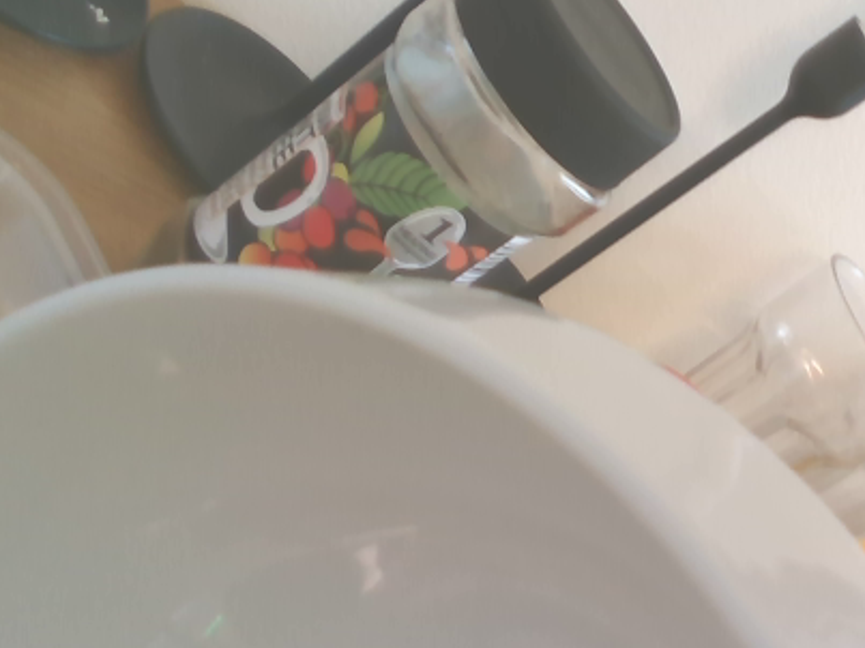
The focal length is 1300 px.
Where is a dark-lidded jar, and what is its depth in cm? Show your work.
Position in the image: (518, 97)
Opposite edges: (346, 86), (499, 263)
Size in pixels = sqrt((499 - 346)**2 + (263 - 86)**2) = 234 px
Real size ~ 6.0 cm
Depth = focal length * real size / size in pixels = 1300 * 6.0 / 234 = 33.3 cm
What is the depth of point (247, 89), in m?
0.488
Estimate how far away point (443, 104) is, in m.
0.315
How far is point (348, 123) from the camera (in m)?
0.332
